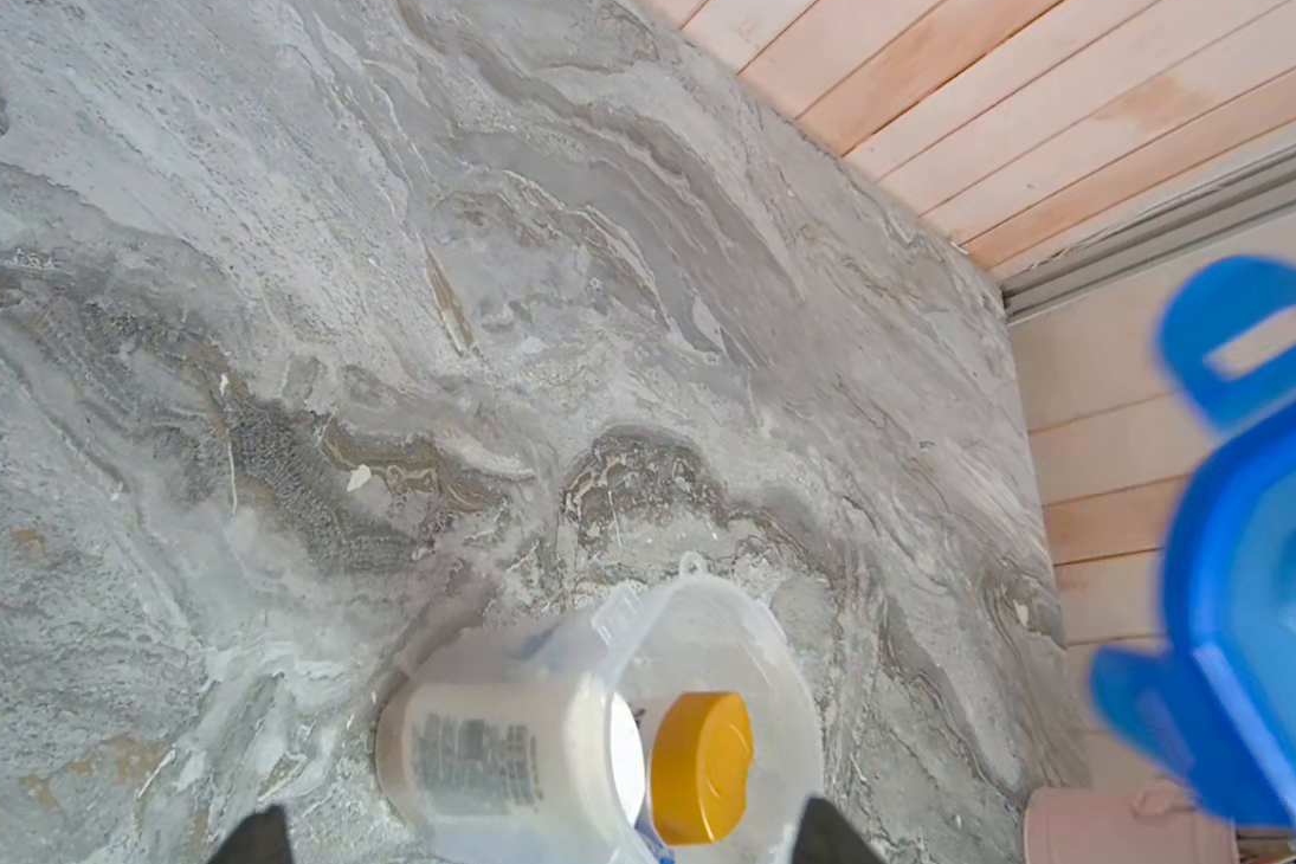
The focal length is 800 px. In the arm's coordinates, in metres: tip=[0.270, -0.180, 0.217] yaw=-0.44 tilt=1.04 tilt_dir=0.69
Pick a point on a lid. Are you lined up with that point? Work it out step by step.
Lid: pixel (704, 742)
Where the gripper would land, going straight down: (150, 801)
Gap right in the image ≈ 0.100 m
Gap up in the image ≈ 0.013 m
Image right, in the arm's axes = (cos(yaw), sin(yaw)) = (cos(-0.44), sin(-0.44)) = (0.905, -0.426)
Image up, in the arm's axes = (-sin(yaw), cos(yaw)) = (0.426, 0.905)
Move = gap right · image right + gap up · image up = 0.100 · (0.905, -0.426) + 0.013 · (0.426, 0.905) = (0.096, -0.031) m
Target = tip + move = (0.270, -0.180) + (0.096, -0.031) = (0.366, -0.211) m
Distance to move = √(0.096² + (-0.031)²) = 0.101 m
Lined up (within 0.02 m)? 0.101 ≥ 0.02, so no
